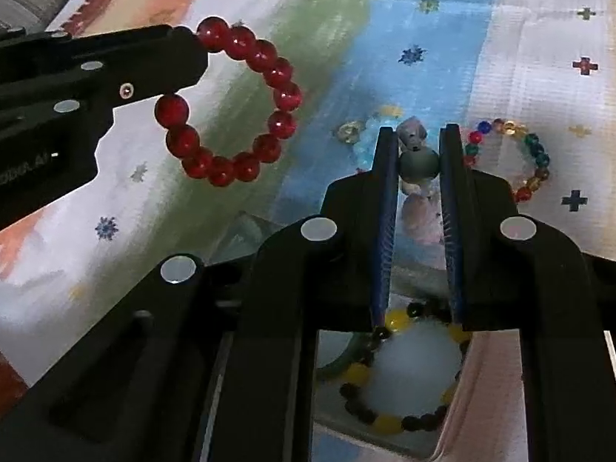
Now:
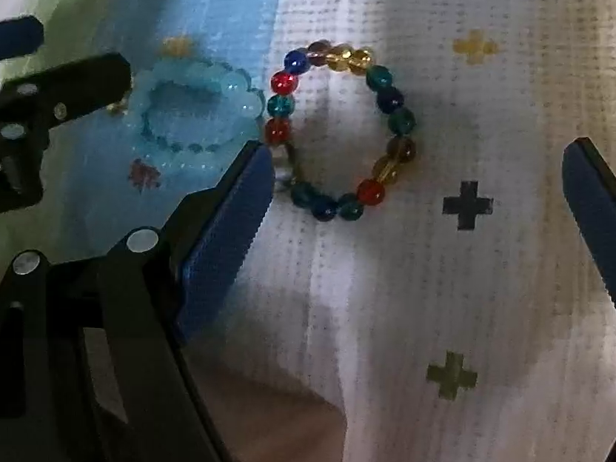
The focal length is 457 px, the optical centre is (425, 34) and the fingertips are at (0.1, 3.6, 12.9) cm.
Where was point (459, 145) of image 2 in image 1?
[570, 175]
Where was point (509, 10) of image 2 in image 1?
[597, 115]
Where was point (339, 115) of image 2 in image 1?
[507, 156]
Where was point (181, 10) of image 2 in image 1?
[395, 91]
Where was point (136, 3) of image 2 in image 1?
[356, 80]
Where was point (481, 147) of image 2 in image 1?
[580, 176]
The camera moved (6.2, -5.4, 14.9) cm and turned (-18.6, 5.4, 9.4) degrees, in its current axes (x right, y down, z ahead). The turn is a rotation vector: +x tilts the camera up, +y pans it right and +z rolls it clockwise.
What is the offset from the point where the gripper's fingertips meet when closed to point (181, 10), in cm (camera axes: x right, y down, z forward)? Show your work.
In image 1: (395, 91)
Lens distortion: too large to triangulate
Depth ≈ 20.0 cm
Right of the camera ≈ -11.9 cm
Down from the camera ≈ -1.2 cm
Offset = (right, down, depth) − fingertips = (-11.9, -1.2, 20.0) − (0.1, 3.6, 12.9) = (-12.0, -4.8, 7.1) cm
Would closing now pinch that exact spot? no
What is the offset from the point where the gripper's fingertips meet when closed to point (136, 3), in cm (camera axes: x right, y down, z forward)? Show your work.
In image 1: (356, 80)
Lens distortion: too large to triangulate
Depth ≈ 20.9 cm
Right of the camera ≈ -15.5 cm
Down from the camera ≈ -1.7 cm
Offset = (right, down, depth) − fingertips = (-15.5, -1.7, 20.9) − (0.1, 3.6, 12.9) = (-15.6, -5.3, 8.0) cm
Would closing now pinch that exact spot? no
